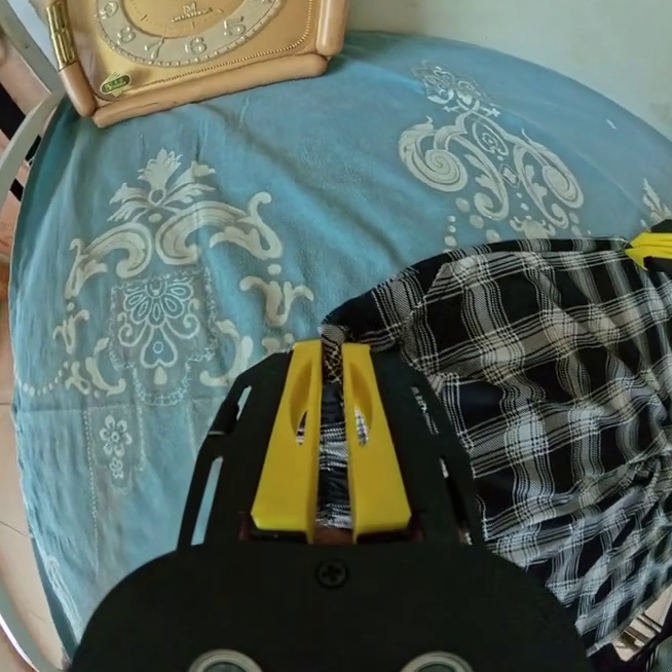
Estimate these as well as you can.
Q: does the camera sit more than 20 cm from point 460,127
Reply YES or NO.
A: YES
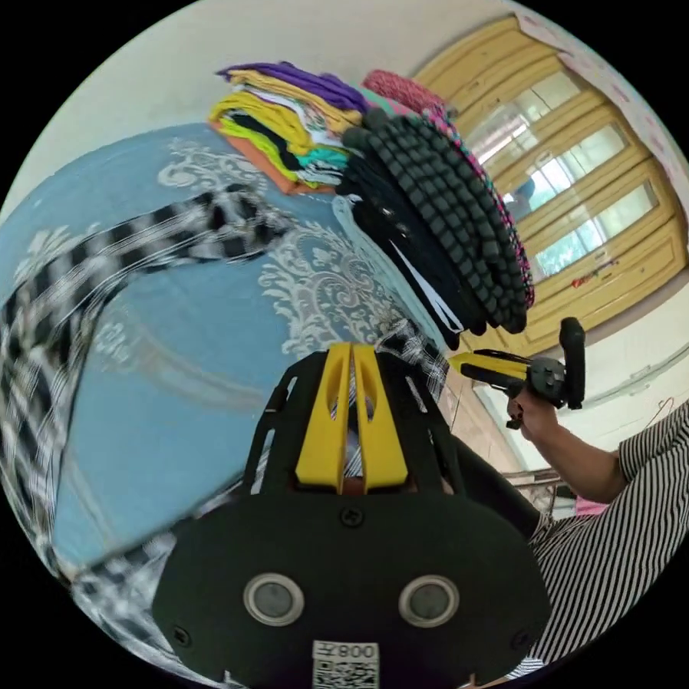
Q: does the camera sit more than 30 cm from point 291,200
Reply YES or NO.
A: YES
